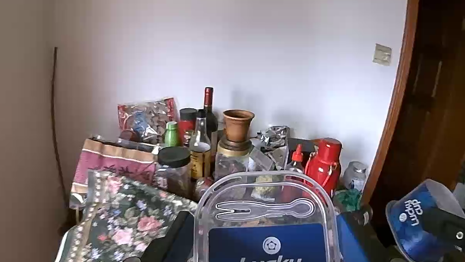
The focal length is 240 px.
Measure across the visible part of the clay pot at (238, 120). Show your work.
Actual size ~ 9.3 cm
Edge pixels: (238, 109), (238, 142)
Apparent size = 142 - 109 = 33 px
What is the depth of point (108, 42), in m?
0.695
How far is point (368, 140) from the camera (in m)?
1.048
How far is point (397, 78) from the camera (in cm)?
91.4
